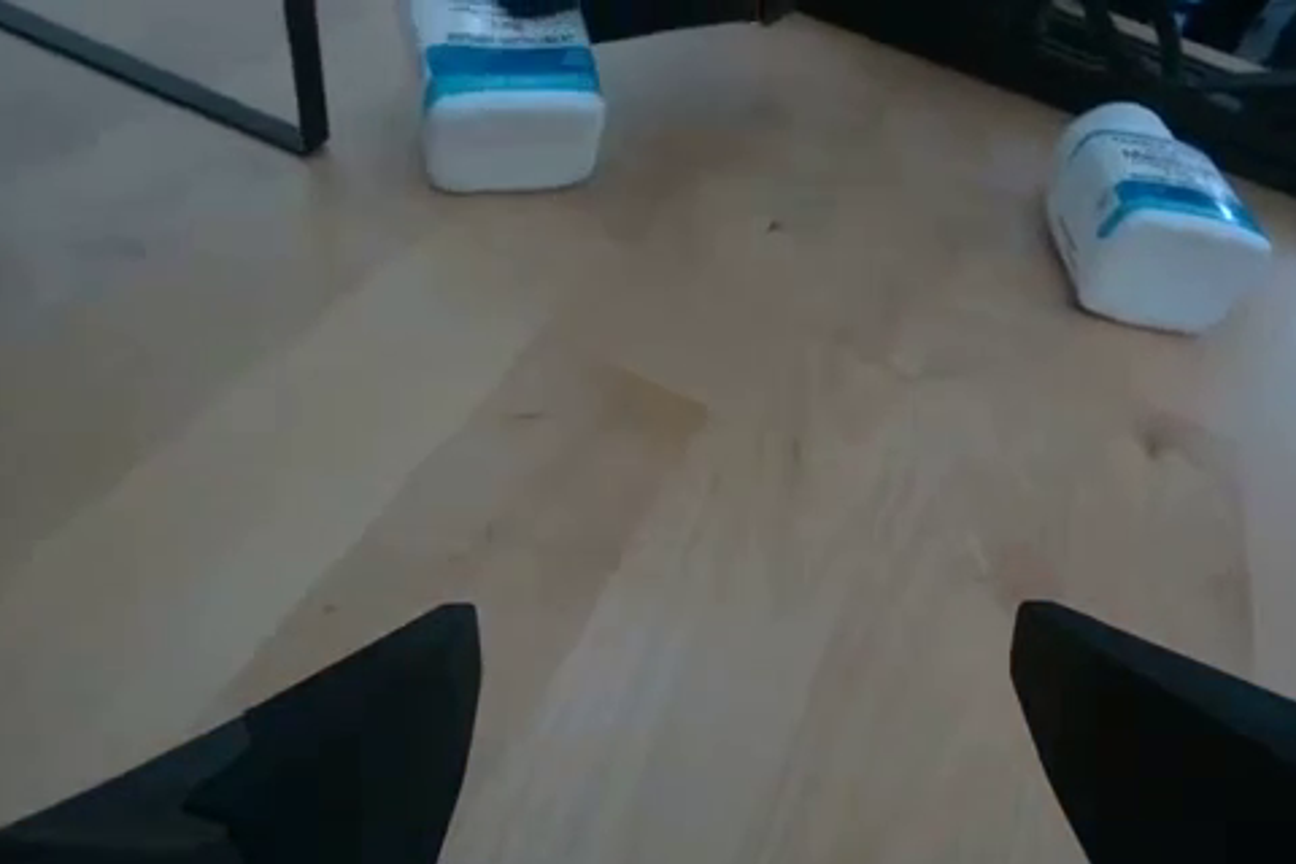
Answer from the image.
What width must the gripper clear to close on the bottle located at (1154, 228), in centimetres? Reply in plain English. -> My estimate is 5.9 cm.
The bottle located at (1154, 228) is how far from the blue-striped label located at (468, 68), in centimetres? Reply in plain English. -> 20.8 cm or so.
Tell me how far into the scene the blue-striped label located at (468, 68) sits, measured from the camera. Use centimetres. Reply in plain English. -> I'd estimate 24.4 cm.
